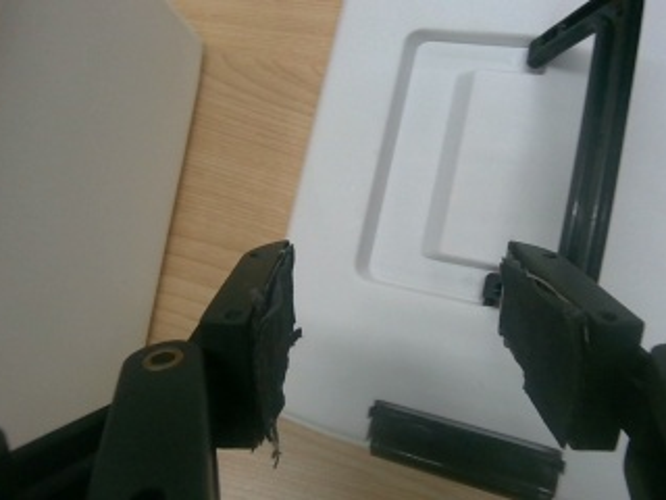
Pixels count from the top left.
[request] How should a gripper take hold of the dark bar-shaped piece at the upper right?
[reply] Grip gently across its long bar
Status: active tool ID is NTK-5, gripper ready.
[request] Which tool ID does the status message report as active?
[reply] The active tool ID is NTK-5.
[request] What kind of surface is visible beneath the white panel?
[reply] It is a light brown surface with a wood-grain look.
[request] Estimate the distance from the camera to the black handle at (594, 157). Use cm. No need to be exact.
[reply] 13
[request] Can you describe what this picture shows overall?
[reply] Two dark gripper fingers with worn, ragged pads reach in over a white panel that has a recessed rectangular area. A dark bar-shaped frame stands at the upper right of the panel, and another dark bar is at its lower edge. A wood-grain surface shows beneath, with a plain pale panel on the left.
